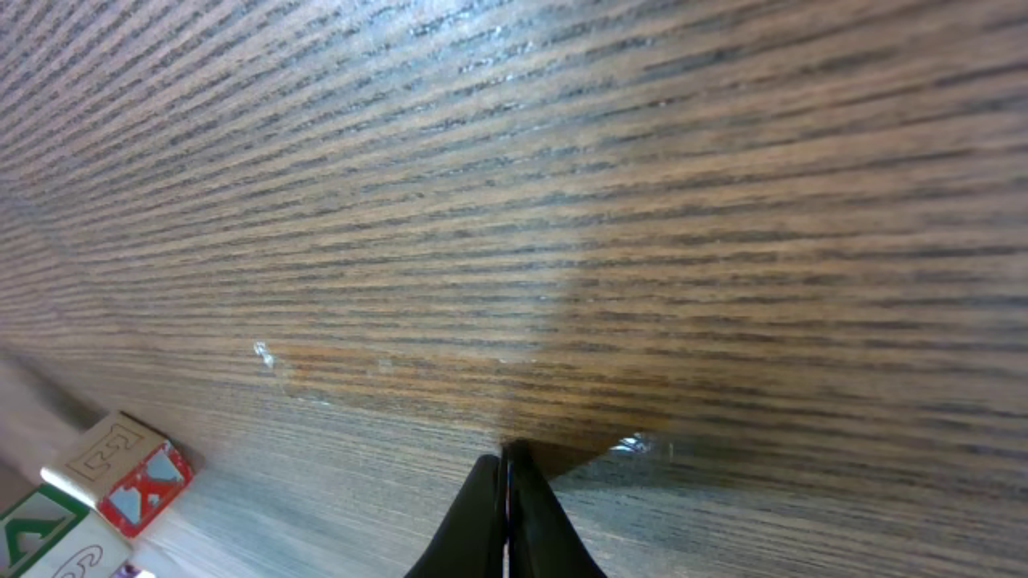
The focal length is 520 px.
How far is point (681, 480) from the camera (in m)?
0.079
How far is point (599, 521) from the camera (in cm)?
9.6
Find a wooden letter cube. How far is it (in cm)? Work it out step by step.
Location: (122, 471)
Edge pixels: (81, 437), (160, 510)
Size in pixels = sqrt((160 - 81)**2 + (510 - 437)**2) = 108 px
Physical size ~ 4.0 cm
Distance = focal length * physical size / size in pixels = 520 * 4.0 / 108 = 19.3 cm
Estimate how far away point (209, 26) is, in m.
0.065
